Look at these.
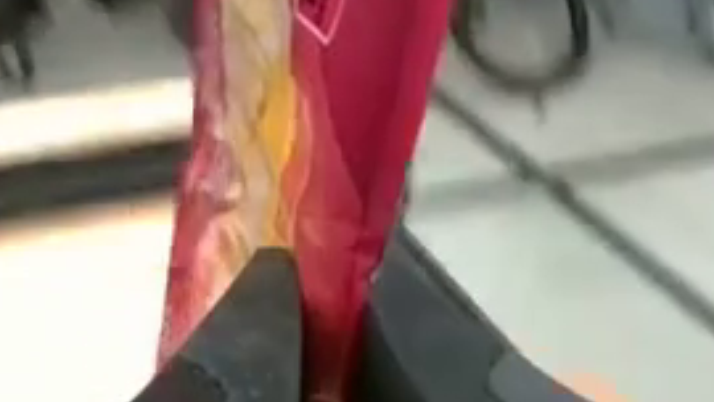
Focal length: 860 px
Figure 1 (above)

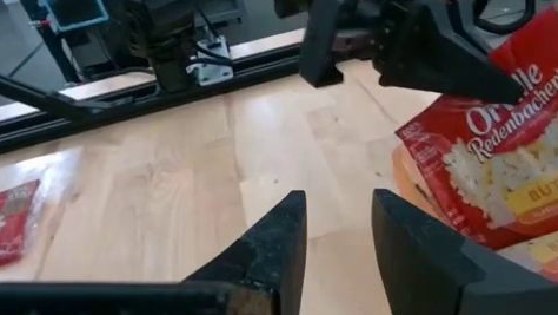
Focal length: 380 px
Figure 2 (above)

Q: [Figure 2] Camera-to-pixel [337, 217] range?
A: 1.1 feet.
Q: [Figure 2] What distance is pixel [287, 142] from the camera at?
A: 1.4 feet.
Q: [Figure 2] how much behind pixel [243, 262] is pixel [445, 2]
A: 0.5 feet.
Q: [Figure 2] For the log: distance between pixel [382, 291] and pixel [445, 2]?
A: 0.6 feet.
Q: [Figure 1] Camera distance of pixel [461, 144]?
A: 8.2 feet.
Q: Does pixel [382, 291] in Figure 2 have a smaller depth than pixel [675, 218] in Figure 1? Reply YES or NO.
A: YES.
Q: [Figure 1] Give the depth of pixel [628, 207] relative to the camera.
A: 7.4 feet.
